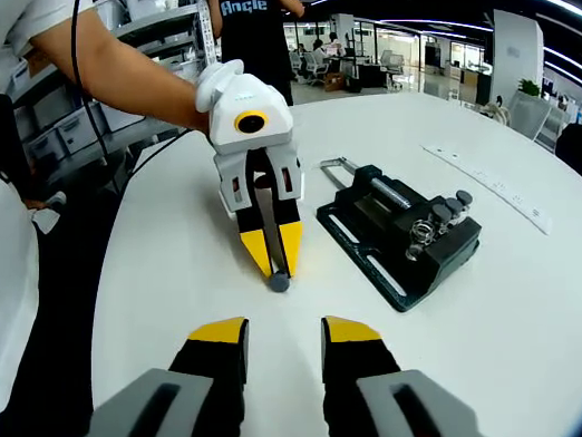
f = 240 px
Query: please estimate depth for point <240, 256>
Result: 0.237 m.
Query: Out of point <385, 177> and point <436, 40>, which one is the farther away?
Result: Point <436, 40>.
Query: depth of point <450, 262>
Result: 0.161 m.
